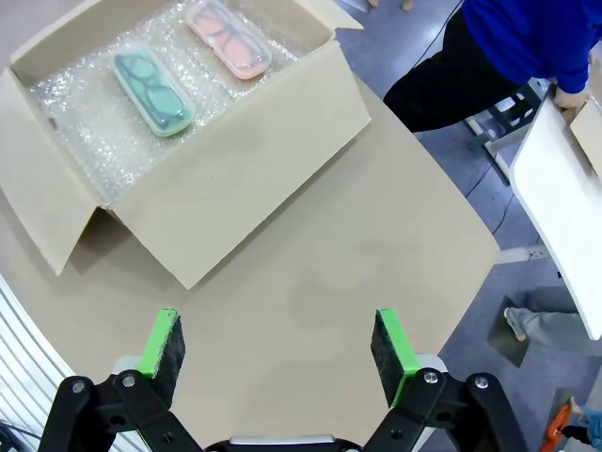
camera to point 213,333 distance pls 39.4 cm.
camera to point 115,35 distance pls 38.7 cm.
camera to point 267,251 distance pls 42.9 cm.
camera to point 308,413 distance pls 40.9 cm.
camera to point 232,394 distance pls 38.8 cm.
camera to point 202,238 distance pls 36.2 cm.
